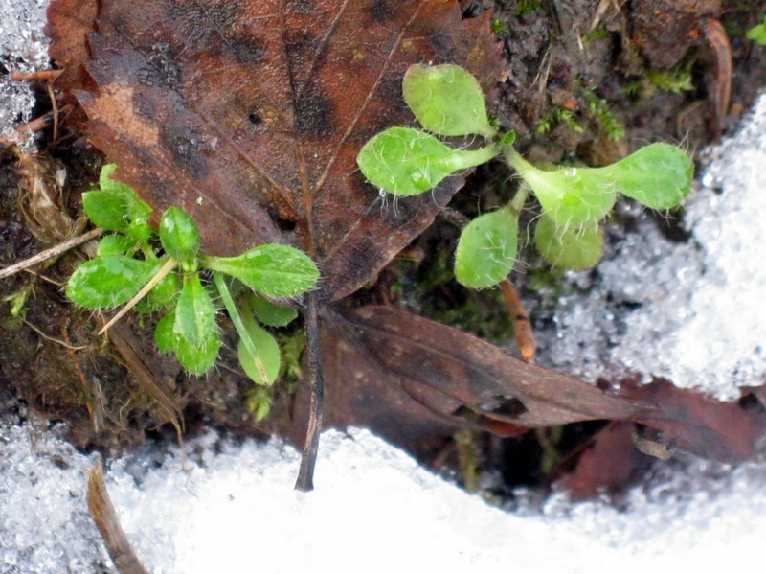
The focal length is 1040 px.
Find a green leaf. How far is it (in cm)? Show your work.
Pixel: (606, 182)
Edge pixels: (535, 194), (692, 172)
Size in pixels = sqrt((692 - 535)**2 + (194 - 172)**2) = 159 px
Real size ~ 1.9 cm
Depth = focal length * real size / size in pixels = 1040 * 1.9 / 159 = 12.4 cm
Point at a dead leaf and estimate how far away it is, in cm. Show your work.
Pixel: (441, 380)
Edge pixels: (324, 360), (634, 415)
Size in pixels = sqrt((634 - 324)**2 + (415 - 360)**2) = 315 px
Real size ~ 4.0 cm
Depth = focal length * real size / size in pixels = 1040 * 4.0 / 315 = 13.2 cm
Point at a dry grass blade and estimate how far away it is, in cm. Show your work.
Pixel: (146, 375)
Edge pixels: (113, 326), (181, 442)
Size in pixels = sqrt((181 - 113)**2 + (442 - 326)**2) = 134 px
Real size ~ 1.6 cm
Depth = focal length * real size / size in pixels = 1040 * 1.6 / 134 = 12.4 cm
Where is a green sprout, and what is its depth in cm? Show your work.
Pixel: (551, 188)
Edge pixels: (371, 139), (675, 205)
Size in pixels = sqrt((675 - 371)**2 + (205 - 139)**2) = 311 px
Real size ~ 3.7 cm
Depth = focal length * real size / size in pixels = 1040 * 3.7 / 311 = 12.4 cm
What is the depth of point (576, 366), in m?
0.139
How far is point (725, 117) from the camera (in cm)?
13.6
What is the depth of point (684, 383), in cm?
13.6
